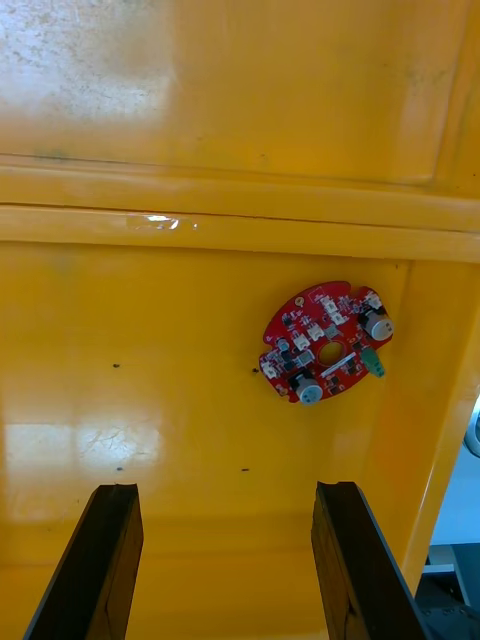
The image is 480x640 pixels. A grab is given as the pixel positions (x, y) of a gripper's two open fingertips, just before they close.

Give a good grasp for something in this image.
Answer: [[245, 349], [344, 393]]

